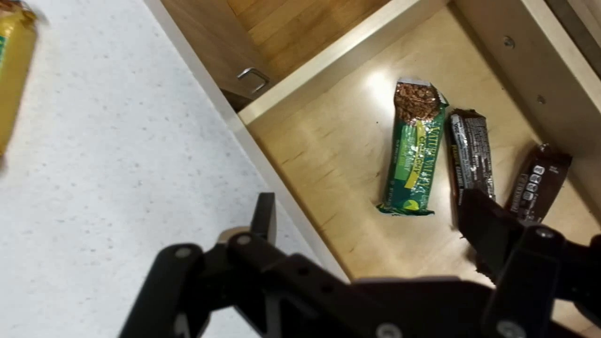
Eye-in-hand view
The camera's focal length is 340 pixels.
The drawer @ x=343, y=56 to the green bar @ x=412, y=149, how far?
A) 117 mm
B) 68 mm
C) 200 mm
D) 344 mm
A
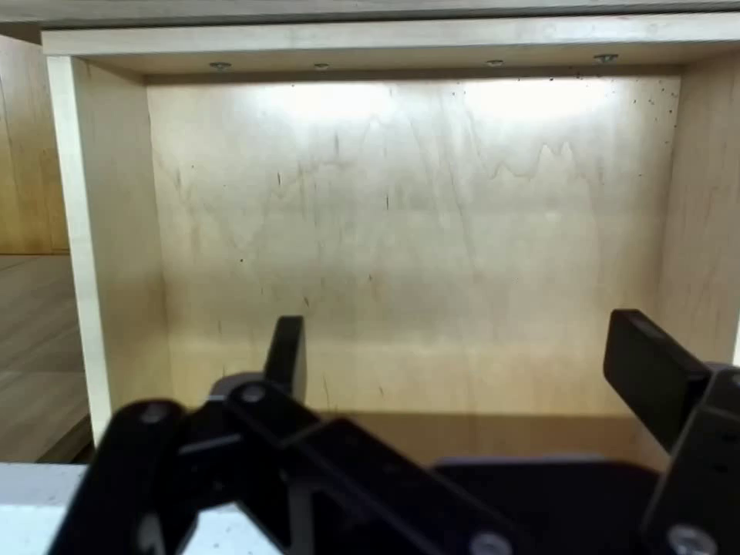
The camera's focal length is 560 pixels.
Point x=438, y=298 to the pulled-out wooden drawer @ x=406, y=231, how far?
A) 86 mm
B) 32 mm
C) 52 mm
C
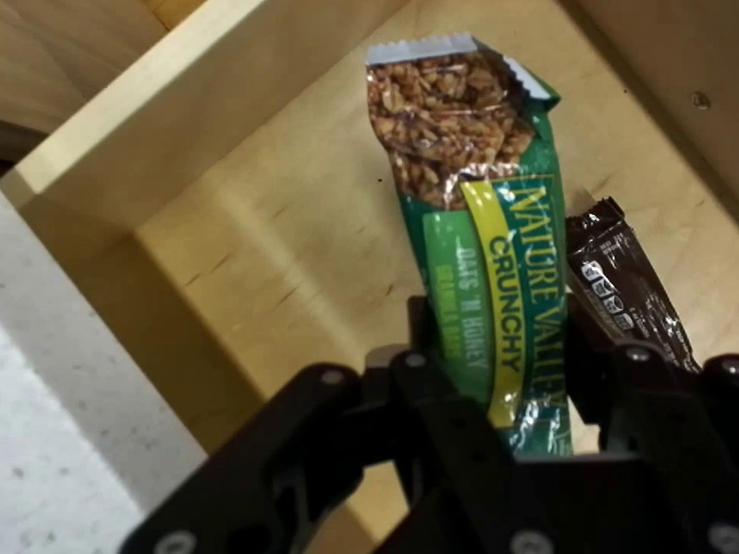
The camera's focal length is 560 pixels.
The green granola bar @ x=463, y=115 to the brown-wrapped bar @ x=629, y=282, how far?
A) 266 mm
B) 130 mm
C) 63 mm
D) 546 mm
B
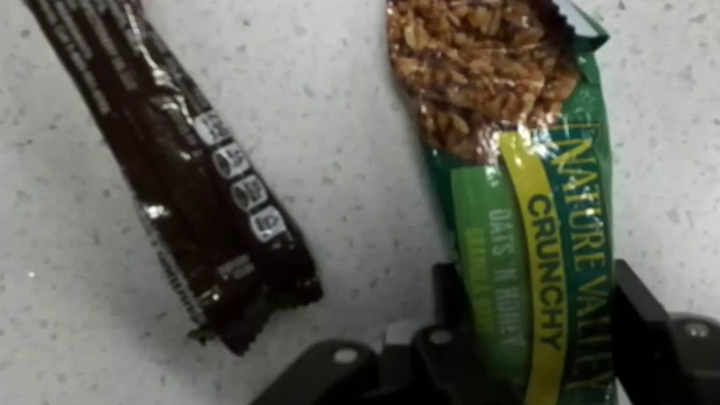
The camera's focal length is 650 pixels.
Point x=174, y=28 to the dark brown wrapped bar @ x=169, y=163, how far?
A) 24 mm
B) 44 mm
B
